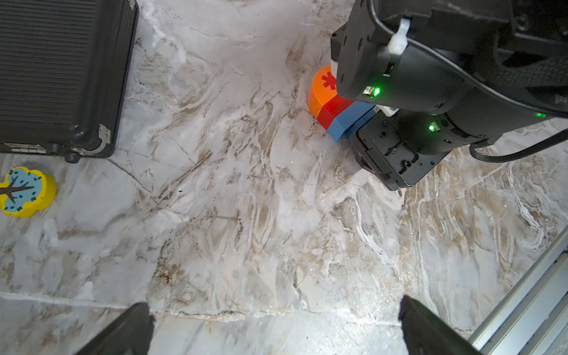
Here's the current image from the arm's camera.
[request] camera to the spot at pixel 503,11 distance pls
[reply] 4.3 inches
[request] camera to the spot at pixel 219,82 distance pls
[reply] 13.0 inches
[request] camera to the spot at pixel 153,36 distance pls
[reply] 13.2 inches
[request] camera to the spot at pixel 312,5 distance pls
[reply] 15.0 inches
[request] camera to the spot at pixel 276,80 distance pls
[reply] 13.4 inches
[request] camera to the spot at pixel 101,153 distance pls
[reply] 10.6 inches
